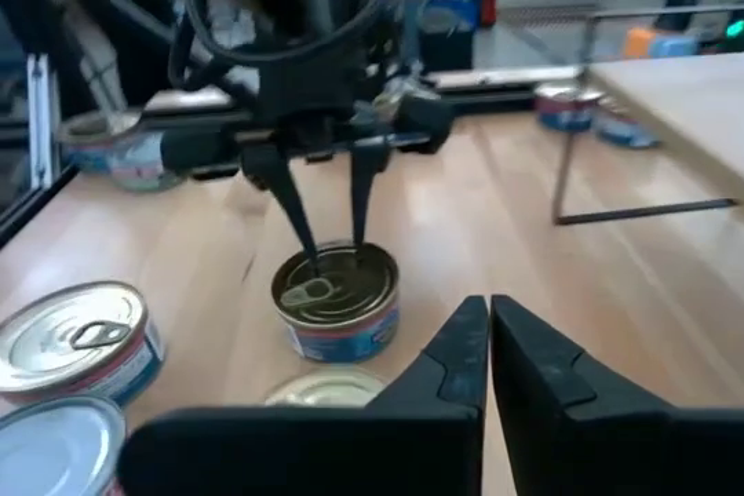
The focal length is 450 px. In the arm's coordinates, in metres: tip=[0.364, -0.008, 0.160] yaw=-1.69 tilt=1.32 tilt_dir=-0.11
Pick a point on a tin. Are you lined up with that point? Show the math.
Tin: at (80, 343)
Where the gripper would land if lowered straight down: below the image
Error right in the image ≈ -0.232 m
Error up in the image ≈ 0.108 m
Image right, in the arm's axes = (cos(yaw), sin(yaw)) = (cos(-1.69), sin(-1.69)) = (-0.119, -0.993)
Image up, in the arm's axes = (-sin(yaw), cos(yaw)) = (0.993, -0.119)
Move = error right × image right + error up × image up = -0.232 × (-0.119, -0.993) + 0.108 × (0.993, -0.119) = (0.135, 0.218) m
Target = tip + move = (0.364, -0.008) + (0.135, 0.218) = (0.499, 0.210) m
Distance to move = √(0.135² + 0.218²) = 0.256 m
Lined up (within 0.02 m)? 0.256 ≥ 0.02, so no
